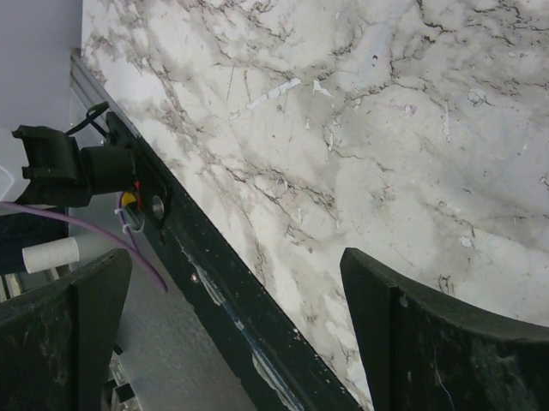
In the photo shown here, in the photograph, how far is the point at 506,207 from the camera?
184 millimetres

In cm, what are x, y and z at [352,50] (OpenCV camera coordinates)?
(4.7, -9.4, 22.9)

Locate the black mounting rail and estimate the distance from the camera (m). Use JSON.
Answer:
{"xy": [227, 282], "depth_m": 0.380}

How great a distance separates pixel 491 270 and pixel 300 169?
0.138 meters

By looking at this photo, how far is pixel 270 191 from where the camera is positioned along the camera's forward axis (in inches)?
12.04

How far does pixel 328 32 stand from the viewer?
23.9cm

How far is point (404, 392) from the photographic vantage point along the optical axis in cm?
9.3

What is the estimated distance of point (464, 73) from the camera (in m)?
0.187

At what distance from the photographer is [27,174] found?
37.0 centimetres

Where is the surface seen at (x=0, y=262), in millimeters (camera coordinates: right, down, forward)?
(-620, 129, 794)

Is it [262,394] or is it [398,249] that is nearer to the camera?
[398,249]

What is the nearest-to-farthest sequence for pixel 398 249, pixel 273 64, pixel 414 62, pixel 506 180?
pixel 506 180
pixel 414 62
pixel 398 249
pixel 273 64

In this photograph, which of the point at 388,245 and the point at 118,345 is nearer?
the point at 388,245

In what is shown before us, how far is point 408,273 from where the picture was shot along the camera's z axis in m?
0.228

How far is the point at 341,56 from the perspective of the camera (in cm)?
23.6

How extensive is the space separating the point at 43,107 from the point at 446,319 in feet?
2.490

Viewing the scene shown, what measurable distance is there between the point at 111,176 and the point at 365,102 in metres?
0.339

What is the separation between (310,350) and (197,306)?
0.572 feet
